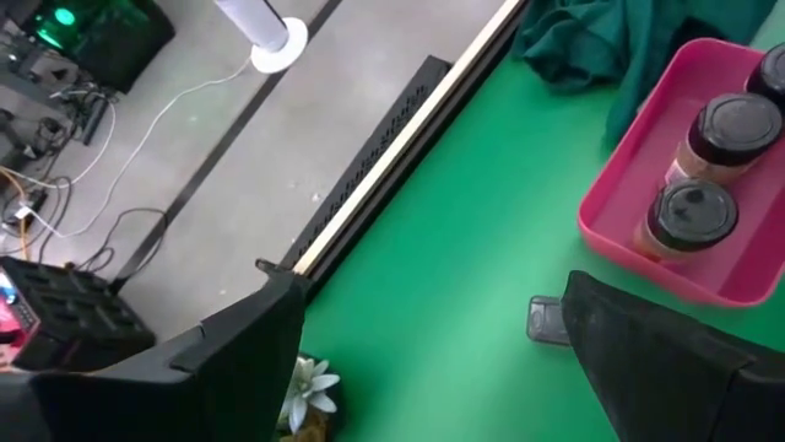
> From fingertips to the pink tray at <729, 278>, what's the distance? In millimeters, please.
325 mm.
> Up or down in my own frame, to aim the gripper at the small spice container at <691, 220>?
Down.
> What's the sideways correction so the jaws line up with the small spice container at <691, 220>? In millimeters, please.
172 mm right.
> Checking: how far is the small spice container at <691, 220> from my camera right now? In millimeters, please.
243 mm.
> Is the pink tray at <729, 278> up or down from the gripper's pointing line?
Down.
